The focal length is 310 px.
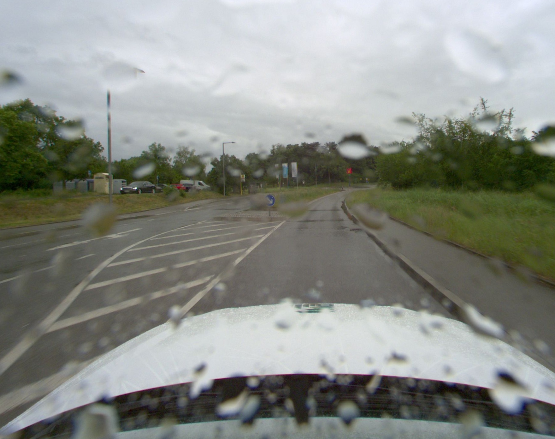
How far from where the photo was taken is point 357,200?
24663mm

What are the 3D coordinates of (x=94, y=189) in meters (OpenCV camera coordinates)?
(-17.98, -3.08, 32.18)

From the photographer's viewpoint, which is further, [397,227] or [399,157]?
[399,157]

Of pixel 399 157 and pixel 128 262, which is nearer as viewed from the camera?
pixel 128 262

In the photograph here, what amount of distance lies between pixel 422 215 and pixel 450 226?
1.67 m

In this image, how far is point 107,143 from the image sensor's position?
17.7 metres

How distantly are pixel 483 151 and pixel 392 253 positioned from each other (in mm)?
22647

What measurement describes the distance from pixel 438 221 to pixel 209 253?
6.53 metres

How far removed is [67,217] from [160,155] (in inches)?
1258

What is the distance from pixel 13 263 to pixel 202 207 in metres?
19.7

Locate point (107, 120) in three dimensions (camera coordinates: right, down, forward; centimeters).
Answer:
(-938, -552, 1757)

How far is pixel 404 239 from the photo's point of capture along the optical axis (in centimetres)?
785

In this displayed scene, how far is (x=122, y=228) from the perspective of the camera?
12843 mm

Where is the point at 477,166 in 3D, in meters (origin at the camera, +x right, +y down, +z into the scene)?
(15.41, -3.98, 21.91)

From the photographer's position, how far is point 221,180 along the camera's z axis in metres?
47.4

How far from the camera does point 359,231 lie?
1044 cm

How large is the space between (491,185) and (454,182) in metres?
2.73

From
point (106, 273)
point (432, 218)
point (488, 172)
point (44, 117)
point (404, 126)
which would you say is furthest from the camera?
point (44, 117)

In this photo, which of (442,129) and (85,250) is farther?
(442,129)

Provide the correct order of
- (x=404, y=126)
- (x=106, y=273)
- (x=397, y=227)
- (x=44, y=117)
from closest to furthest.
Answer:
(x=106, y=273) < (x=397, y=227) < (x=404, y=126) < (x=44, y=117)

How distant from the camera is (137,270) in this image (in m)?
6.07

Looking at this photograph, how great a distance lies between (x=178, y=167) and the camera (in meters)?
69.5

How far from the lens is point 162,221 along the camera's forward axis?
14670mm
